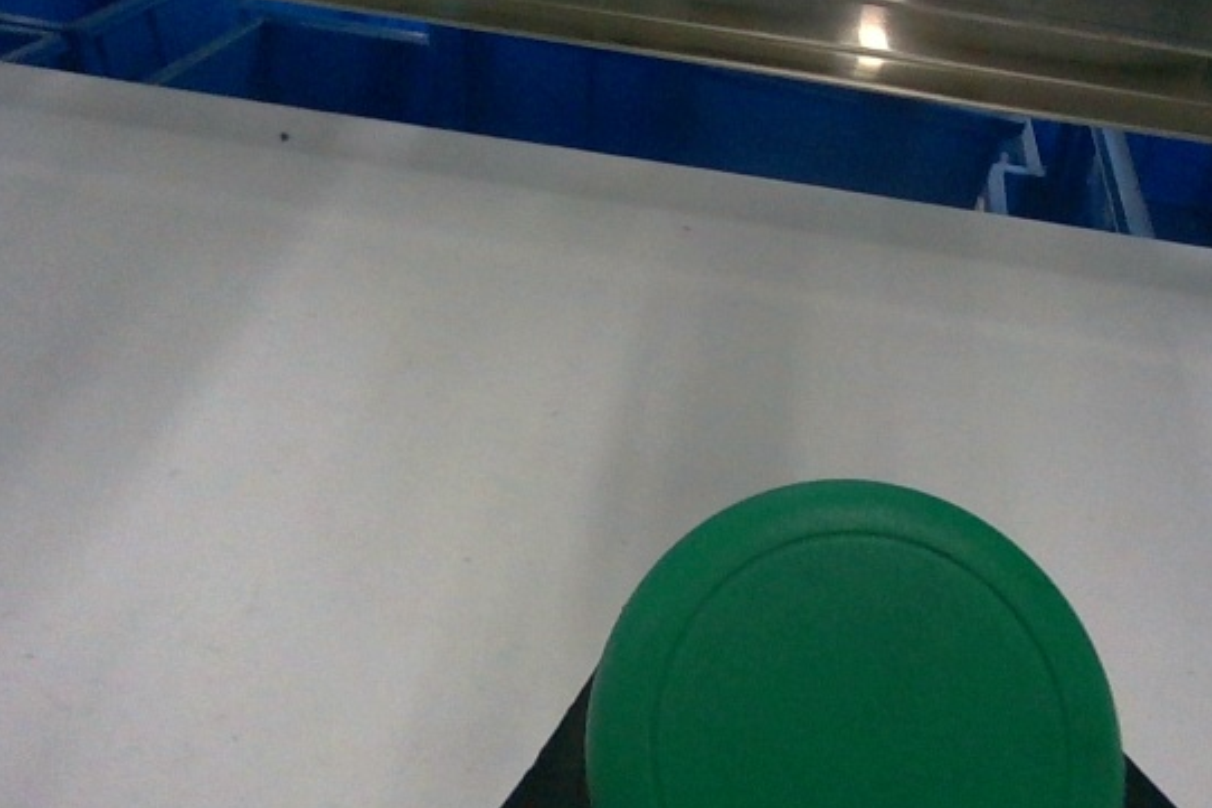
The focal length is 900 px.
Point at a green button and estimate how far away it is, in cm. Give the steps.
Position in the image: (853, 724)
Opposite edges: (591, 703), (1112, 703)
Apparent size = 1112 − 591 = 521 px
Real size ≈ 3.8 cm
Depth = focal length × real size / apparent size = 900 × 3.8 / 521 = 6.6 cm
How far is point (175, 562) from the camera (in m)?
0.290
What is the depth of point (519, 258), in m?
0.390
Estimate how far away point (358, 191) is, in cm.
41.2
